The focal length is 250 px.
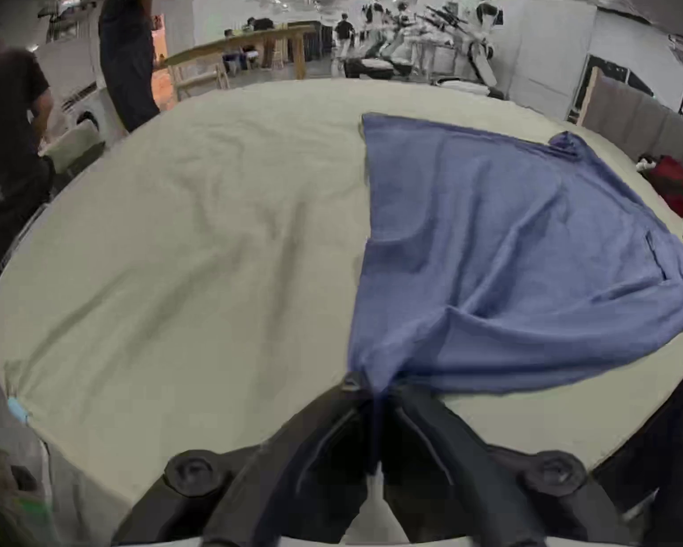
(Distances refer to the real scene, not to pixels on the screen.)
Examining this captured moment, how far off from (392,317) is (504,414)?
104 mm

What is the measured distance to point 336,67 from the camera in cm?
295.2

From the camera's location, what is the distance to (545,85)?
63.69 inches

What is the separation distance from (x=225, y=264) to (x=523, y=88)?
362.0cm

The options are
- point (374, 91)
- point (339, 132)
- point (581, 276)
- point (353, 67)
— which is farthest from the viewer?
point (353, 67)

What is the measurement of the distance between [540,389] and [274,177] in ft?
1.055

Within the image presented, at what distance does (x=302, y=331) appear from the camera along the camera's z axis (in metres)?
0.153

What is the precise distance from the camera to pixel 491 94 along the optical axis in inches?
67.69

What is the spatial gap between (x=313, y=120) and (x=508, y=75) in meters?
3.537

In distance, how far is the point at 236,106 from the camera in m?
0.547

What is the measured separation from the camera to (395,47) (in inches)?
128.43

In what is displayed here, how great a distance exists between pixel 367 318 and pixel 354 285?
0.026m

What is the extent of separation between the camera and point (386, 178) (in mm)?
256

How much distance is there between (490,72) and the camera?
1.643m

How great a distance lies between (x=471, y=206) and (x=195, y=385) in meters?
0.278

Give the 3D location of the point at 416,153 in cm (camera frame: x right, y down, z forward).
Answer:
(9.5, -15.6, 29.3)

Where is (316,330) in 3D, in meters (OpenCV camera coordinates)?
(-0.016, 0.035, 0.154)

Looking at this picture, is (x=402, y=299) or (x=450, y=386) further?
(x=402, y=299)

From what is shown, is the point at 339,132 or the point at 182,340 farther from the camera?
the point at 339,132

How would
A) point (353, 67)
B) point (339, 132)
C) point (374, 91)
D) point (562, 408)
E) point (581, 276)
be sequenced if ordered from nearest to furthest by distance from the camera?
point (562, 408), point (581, 276), point (339, 132), point (374, 91), point (353, 67)

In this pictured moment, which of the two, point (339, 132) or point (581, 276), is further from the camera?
point (339, 132)

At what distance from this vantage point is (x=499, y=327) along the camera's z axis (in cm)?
14.0

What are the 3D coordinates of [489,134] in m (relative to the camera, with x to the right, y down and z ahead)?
(0.258, -0.246, 0.348)
